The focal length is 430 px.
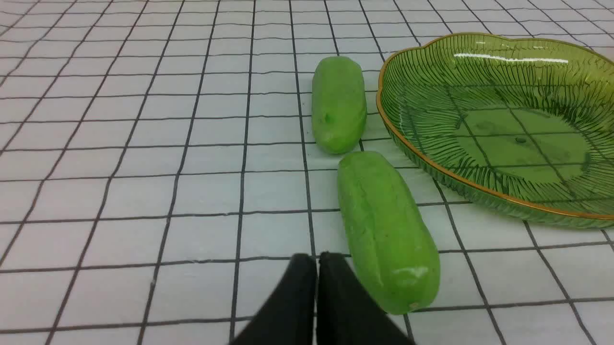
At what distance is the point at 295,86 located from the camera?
0.421 meters

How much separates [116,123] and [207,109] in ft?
0.253

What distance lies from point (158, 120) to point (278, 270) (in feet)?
0.621

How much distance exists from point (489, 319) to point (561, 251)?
3.09 inches

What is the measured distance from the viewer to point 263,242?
0.906 ft

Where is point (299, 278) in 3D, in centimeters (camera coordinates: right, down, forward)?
(-0.2, 2.3, 9.8)

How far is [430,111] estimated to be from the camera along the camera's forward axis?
0.392 m

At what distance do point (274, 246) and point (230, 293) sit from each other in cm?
4.1

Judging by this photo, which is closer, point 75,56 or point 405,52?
point 405,52

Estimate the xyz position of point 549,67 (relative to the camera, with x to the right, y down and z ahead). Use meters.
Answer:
(0.229, -0.105, 0.416)

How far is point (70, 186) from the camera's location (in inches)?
12.26

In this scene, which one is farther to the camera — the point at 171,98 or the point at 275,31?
the point at 275,31

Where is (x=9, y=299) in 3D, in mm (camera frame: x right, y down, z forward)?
(-168, 68, 243)

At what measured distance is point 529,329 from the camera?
0.778ft

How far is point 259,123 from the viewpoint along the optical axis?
14.72 inches

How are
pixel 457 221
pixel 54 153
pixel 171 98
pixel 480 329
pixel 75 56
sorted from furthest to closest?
1. pixel 75 56
2. pixel 171 98
3. pixel 54 153
4. pixel 457 221
5. pixel 480 329

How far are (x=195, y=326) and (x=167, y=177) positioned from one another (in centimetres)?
12.6

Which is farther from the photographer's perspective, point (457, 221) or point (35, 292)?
point (457, 221)

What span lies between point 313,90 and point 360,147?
0.067 meters

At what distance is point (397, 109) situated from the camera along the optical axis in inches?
14.82

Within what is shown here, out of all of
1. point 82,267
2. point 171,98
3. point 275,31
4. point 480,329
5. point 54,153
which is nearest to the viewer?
point 480,329

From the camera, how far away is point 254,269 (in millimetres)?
261

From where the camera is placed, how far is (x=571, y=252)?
10.91 inches
